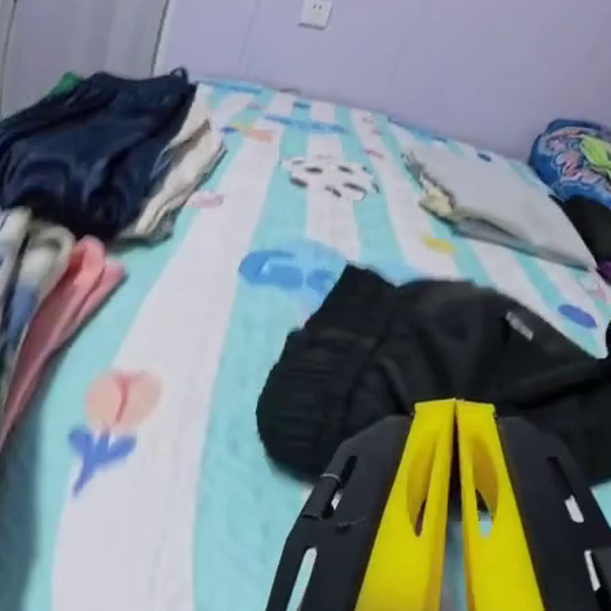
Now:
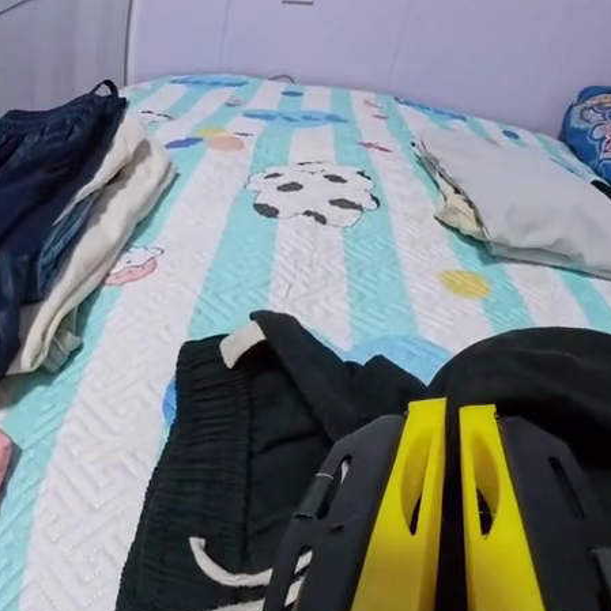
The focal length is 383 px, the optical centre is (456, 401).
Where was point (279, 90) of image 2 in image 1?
[290, 101]
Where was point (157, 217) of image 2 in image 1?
[215, 175]
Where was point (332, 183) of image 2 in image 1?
[343, 172]
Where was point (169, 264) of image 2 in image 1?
[232, 203]
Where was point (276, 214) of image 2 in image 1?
[305, 186]
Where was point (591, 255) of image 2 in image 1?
[536, 238]
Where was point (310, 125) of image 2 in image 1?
[320, 132]
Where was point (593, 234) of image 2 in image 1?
[540, 224]
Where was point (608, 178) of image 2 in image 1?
[564, 195]
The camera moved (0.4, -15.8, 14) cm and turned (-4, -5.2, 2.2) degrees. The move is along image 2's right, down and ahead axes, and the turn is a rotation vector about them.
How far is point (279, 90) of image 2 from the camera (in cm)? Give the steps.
Same point in image 1: (290, 101)
Lens distortion: too large to triangulate
Depth by eye: about 83.8 cm
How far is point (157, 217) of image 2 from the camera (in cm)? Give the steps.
Same point in image 1: (215, 175)
Lens distortion: too large to triangulate
Depth by eye: about 34.1 cm
